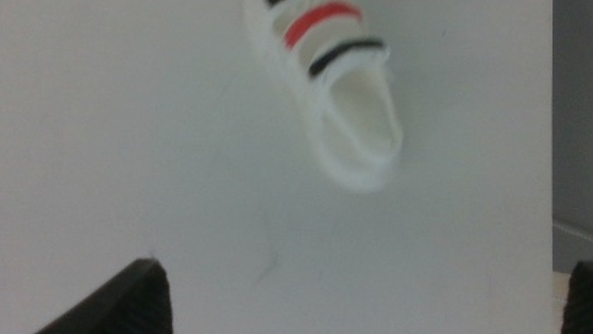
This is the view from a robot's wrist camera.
Prompt: How far into the scene is the spot at pixel (485,9), counting from the camera?
Response: approx. 36.9 cm

Prompt: What's the depth to the spot at pixel (326,275)?
Response: approx. 34.0 cm

Prompt: need distance the spot at pixel (101,172) to the spot at pixel (326,275)
Response: approx. 12.3 cm

Prompt: Distance, the spot at pixel (485,9) to the spot at pixel (522,317)?
Response: approx. 17.4 cm

Prompt: The spot at pixel (321,187) — depth?
Response: approx. 34.3 cm

Prompt: What distance is the spot at pixel (522,317) from the camera at?
Response: approx. 35.7 cm

